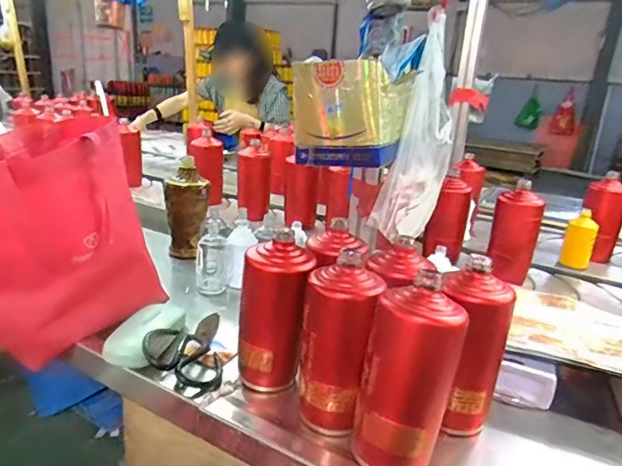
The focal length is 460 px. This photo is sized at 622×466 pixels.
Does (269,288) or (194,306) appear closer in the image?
(269,288)

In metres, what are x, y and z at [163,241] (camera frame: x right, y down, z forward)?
(-0.336, 0.019, 1.035)

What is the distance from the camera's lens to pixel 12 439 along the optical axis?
1459 millimetres

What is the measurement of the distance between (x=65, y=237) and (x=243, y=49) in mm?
2079

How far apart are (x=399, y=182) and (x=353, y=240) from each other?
0.144 m

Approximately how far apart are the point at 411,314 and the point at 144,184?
114.8 centimetres

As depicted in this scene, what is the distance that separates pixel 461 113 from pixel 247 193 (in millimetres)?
627

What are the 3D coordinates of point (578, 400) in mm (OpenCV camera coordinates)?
(361, 225, 614)

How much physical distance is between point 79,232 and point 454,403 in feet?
1.588

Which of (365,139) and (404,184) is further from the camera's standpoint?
(404,184)

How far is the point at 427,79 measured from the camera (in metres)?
0.653

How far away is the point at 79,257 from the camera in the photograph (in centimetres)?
57.3

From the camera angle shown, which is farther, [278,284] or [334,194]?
[334,194]

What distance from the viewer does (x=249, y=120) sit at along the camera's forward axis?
2036 millimetres

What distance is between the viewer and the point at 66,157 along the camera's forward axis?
1.773ft

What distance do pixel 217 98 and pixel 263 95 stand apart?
0.953ft

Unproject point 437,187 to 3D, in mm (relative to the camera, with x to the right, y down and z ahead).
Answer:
(201, -72, 723)

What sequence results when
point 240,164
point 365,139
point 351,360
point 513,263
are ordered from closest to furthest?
point 351,360
point 365,139
point 513,263
point 240,164

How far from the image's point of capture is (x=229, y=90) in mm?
2553

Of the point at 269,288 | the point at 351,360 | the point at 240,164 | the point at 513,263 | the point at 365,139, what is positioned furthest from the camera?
the point at 240,164

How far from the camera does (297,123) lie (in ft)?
2.034

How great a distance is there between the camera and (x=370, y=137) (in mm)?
606

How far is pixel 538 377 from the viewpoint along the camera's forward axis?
561 mm
